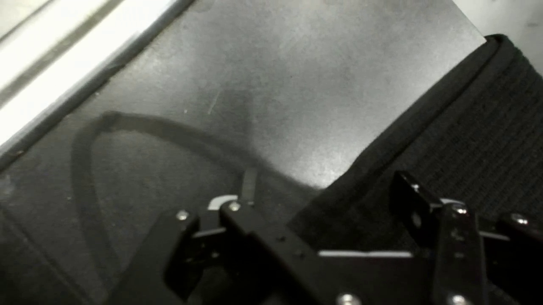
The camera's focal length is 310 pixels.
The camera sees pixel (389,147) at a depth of 17.6 centimeters.
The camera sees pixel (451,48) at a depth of 18.8 centimeters.
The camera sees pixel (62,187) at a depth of 15.6 centimeters.
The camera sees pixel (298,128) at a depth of 17.4 centimeters.
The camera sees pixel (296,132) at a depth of 17.4 centimeters.
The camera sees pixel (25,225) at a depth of 15.2 centimeters.
